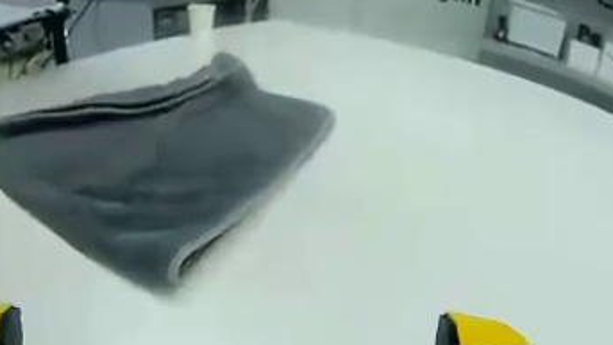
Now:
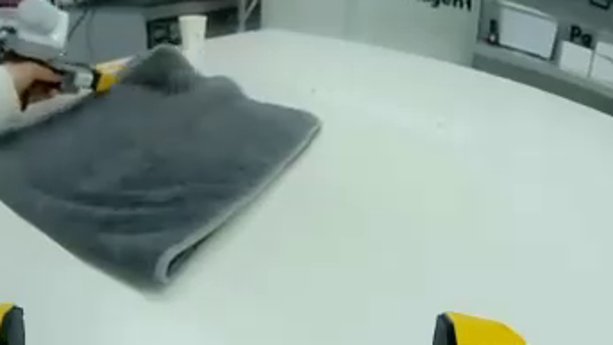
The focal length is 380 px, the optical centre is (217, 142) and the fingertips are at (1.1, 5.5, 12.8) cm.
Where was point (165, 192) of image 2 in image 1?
[177, 187]
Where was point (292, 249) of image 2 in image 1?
[307, 249]
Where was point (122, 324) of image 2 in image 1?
[130, 324]
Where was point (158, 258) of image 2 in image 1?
[170, 258]
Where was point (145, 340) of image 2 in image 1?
[153, 341]
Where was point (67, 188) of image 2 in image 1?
[75, 182]
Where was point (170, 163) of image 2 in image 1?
[182, 158]
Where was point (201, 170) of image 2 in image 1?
[213, 166]
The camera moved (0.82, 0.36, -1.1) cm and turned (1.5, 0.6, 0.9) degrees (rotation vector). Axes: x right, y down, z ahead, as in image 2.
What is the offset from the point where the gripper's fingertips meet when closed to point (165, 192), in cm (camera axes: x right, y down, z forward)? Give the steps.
In image 1: (177, 187)
Lens distortion: small
Without the rotation = (177, 187) rotated by (-1.5, -0.6, -0.9) degrees = (174, 198)
Parallax in x = 174 − 165 = 9 px, too small to triangulate
Estimated depth ≈ 33.3 cm
Right of the camera = (x − centre x) × depth ÷ focal length = (165 − 217) × 33.3 ÷ 380 = -4.6 cm
Down from the camera = (y − centre y) × depth ÷ focal length = (192 − 142) × 33.3 ÷ 380 = 4.4 cm
Offset = (right, down, depth) − fingertips = (-4.6, 4.4, 33.3) − (1.1, 5.5, 12.8) = (-5.7, -1.1, 20.5) cm
Between the fingers? no
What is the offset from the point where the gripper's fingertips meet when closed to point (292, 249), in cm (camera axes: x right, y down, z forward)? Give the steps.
In image 1: (307, 249)
Lens distortion: too large to triangulate
Estimated depth ≈ 29.3 cm
Right of the camera ≈ 6.0 cm
Down from the camera ≈ 8.6 cm
Offset = (right, down, depth) − fingertips = (6.0, 8.6, 29.3) − (1.1, 5.5, 12.8) = (4.9, 3.1, 16.5) cm
Between the fingers? no
